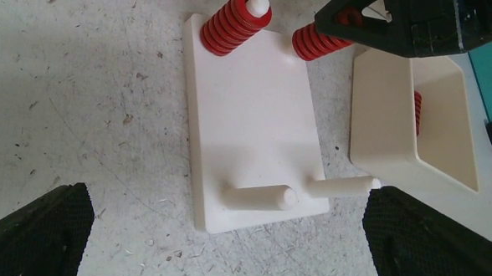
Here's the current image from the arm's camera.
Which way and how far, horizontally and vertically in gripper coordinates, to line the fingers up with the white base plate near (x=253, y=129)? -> right 1.6 cm, then down 6.3 cm
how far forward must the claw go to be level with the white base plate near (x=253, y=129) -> 14.2 cm
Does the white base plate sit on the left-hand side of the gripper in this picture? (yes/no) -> no
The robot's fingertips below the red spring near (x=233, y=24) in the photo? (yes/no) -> yes
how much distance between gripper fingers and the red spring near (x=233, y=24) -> 14.1 cm
